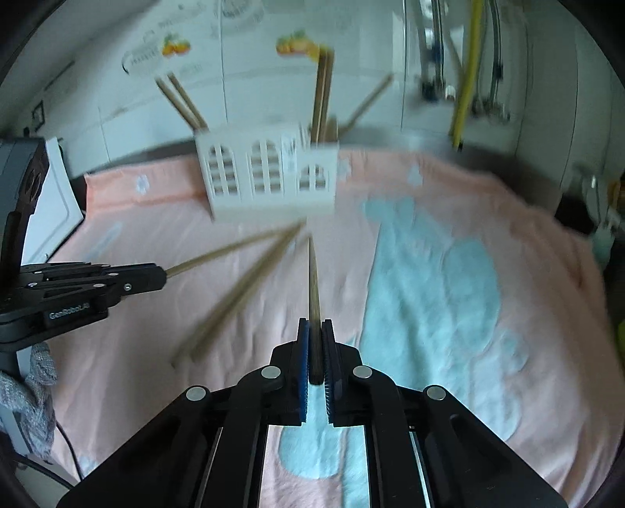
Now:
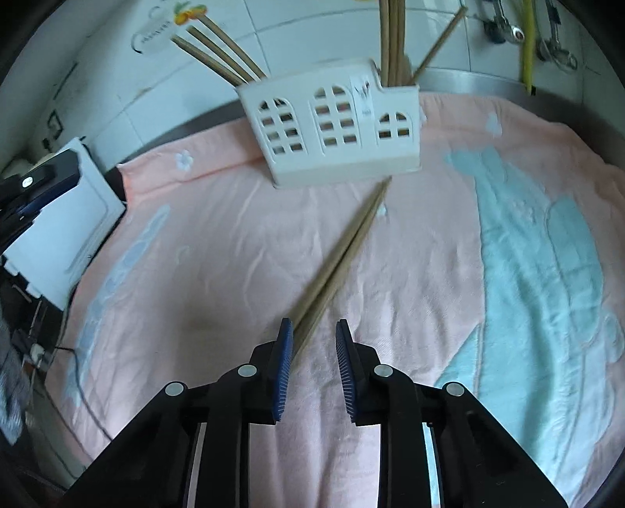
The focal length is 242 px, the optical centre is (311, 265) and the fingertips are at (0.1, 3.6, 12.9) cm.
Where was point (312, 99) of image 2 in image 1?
[249, 151]
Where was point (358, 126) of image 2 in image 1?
[283, 176]
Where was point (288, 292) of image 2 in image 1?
[208, 303]
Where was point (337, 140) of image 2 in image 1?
[265, 186]
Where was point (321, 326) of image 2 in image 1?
[229, 330]
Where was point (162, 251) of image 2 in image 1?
[113, 261]
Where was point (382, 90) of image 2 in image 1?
[305, 149]
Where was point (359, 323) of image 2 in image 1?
[256, 330]
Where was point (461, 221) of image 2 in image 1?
[356, 257]
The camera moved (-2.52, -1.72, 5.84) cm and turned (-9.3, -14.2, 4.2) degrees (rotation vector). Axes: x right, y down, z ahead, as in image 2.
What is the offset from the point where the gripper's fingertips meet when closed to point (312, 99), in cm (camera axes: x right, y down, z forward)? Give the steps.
In image 1: (249, 151)
Lens distortion: too large to triangulate
Depth by eye ≈ 20.1 cm
Right of the camera ≈ 0.1 cm
Down from the camera ≈ -16.7 cm
Offset = (right, down, depth) − fingertips = (0.1, -16.7, 20.1) − (0.1, 3.6, 12.9) = (0.0, -20.3, 7.2) cm
Between the fingers? no
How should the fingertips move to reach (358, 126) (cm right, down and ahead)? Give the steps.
In image 1: (283, 176)
Lens distortion: too large to triangulate
Depth by eye ≈ 22.1 cm
Right of the camera ≈ 5.0 cm
Down from the camera ≈ -14.8 cm
Offset = (right, down, depth) − fingertips = (5.0, -14.8, 22.1) − (0.1, 3.6, 12.9) = (4.9, -18.4, 9.2) cm
Between the fingers? no
